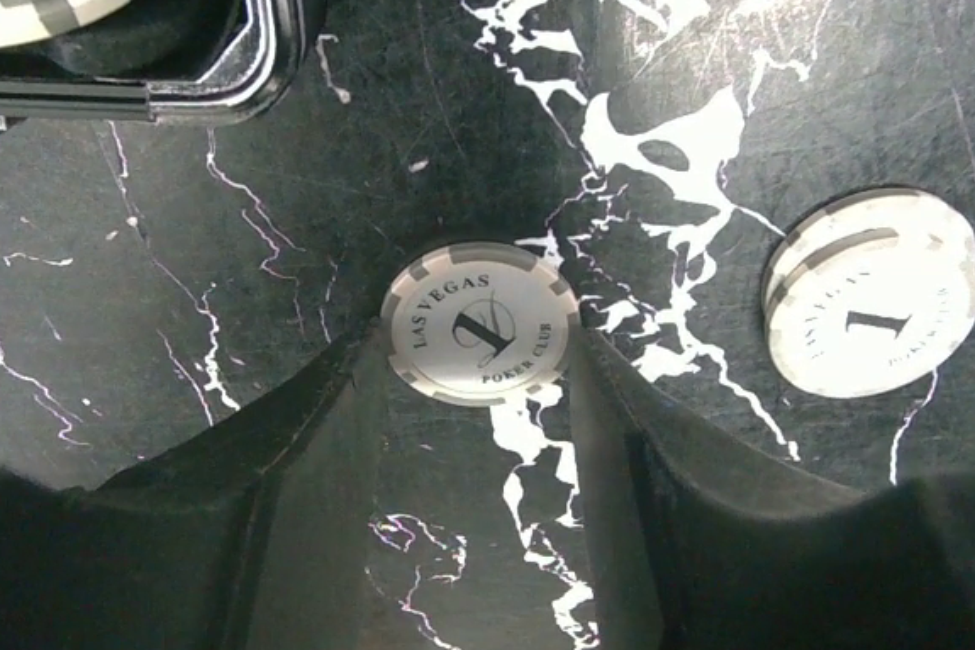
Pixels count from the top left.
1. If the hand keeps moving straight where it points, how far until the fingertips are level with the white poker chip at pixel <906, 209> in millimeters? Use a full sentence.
Projected onto the approach axis, the distance from the fingertips to the white poker chip at pixel <906, 209> comes to 8 millimetres.
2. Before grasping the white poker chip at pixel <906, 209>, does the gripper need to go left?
no
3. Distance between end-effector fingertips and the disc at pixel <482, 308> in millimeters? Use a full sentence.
From the fingertips, the distance to the disc at pixel <482, 308> comes to 11 millimetres.
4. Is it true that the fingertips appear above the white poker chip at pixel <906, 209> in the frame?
No.
